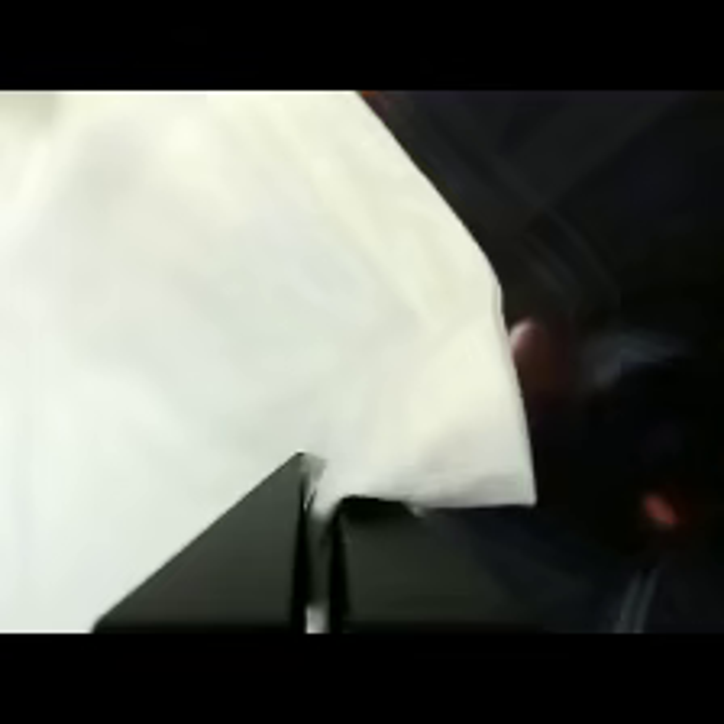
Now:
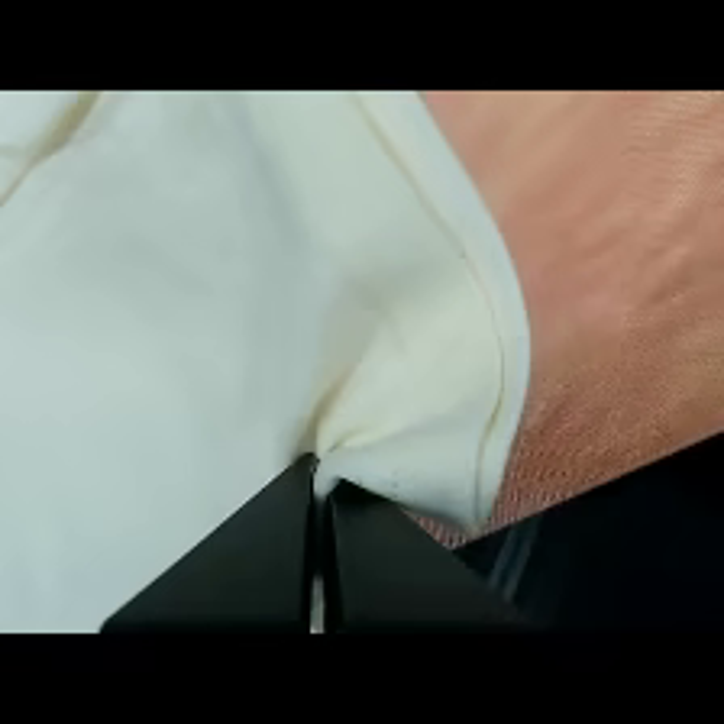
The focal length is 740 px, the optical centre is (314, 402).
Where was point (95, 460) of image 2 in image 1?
out of view
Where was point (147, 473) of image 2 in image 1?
out of view
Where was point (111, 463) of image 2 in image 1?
out of view
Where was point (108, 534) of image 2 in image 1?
out of view
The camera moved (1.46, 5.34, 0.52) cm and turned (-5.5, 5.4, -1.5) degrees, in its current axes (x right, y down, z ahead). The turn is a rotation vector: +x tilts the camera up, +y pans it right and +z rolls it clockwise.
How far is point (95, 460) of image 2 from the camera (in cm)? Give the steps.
In image 1: out of view, so can't triangulate
Estimated depth ≈ 16.0 cm
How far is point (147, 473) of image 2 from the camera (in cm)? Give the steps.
In image 1: out of view, so can't triangulate
Estimated depth ≈ 15.8 cm
